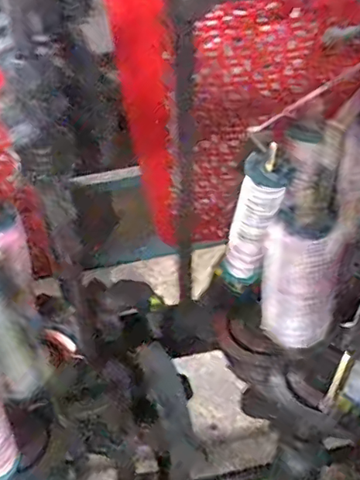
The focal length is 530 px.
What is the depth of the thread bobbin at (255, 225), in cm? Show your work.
Edge pixels: (273, 142), (238, 291)
True span ≈ 16.1 cm
Span in the image = √((273 - 238)² + (291 - 142)²) = 153 px
Depth = focal length · true span / span in the image = 530 · 16.1 / 153 = 55.8 cm
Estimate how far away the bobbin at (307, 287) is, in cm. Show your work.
Edge pixels: (294, 211), (275, 343)
True span ≈ 12.1 cm
Span in the image = √((294 - 275)² + (343 - 211)²) = 133 px
Depth = focal length · true span / span in the image = 530 · 12.1 / 133 = 48.2 cm
